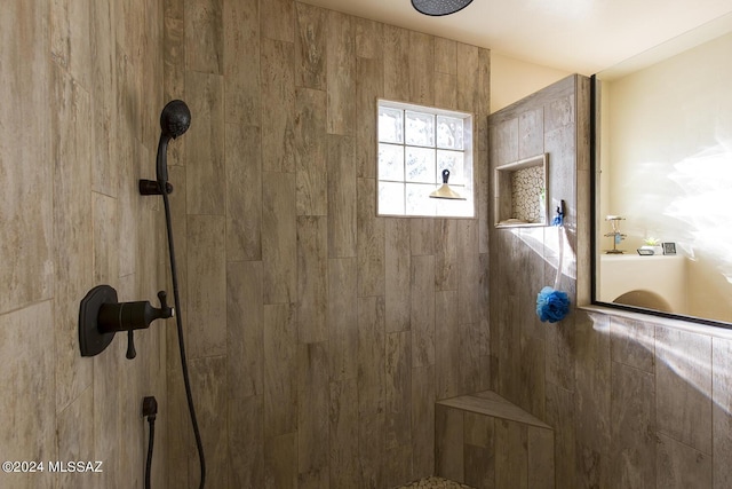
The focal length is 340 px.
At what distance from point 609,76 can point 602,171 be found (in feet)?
1.70

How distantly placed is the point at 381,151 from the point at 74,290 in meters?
1.93

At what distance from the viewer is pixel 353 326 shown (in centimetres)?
215

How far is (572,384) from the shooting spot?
1955mm

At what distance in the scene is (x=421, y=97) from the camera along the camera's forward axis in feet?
7.76

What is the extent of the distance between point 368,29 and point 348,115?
0.60 metres

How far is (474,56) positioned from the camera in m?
2.54

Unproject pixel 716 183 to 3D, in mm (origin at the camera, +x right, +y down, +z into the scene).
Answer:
(1497, -259, 1446)

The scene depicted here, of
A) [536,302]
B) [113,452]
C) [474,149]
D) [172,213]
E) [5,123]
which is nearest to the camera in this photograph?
[5,123]

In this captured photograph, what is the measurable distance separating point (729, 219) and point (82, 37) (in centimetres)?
224

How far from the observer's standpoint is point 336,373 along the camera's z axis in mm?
2100

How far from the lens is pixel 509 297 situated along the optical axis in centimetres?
242

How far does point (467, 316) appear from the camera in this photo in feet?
8.16

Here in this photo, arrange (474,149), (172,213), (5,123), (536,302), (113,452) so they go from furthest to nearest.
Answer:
(474,149)
(536,302)
(172,213)
(113,452)
(5,123)

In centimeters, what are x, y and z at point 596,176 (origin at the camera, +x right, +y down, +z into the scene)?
(132, -39, 194)

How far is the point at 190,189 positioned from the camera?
1.80m

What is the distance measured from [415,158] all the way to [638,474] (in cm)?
214

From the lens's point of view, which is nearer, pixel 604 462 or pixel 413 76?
pixel 604 462

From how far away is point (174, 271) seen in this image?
4.16ft

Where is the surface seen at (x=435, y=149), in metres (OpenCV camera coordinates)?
(0.51, -0.70, 2.51)

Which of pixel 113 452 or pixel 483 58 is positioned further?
pixel 483 58

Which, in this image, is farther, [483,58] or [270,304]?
[483,58]

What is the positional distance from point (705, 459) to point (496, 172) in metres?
1.86
